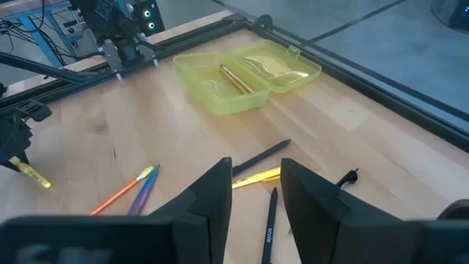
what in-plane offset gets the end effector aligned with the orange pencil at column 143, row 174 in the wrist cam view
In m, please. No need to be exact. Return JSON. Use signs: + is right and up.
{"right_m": -0.16, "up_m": -0.16}
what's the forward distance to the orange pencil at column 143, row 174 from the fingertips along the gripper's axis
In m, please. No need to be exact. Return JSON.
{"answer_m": 0.26}
